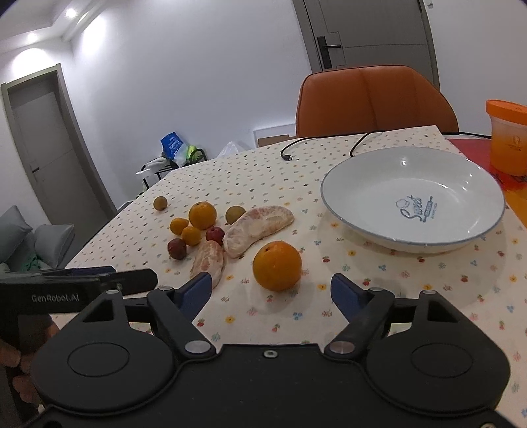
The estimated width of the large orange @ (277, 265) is 4.1 cm.
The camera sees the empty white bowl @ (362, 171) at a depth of 29.9 cm.
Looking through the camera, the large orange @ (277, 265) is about 19.4 cm away.
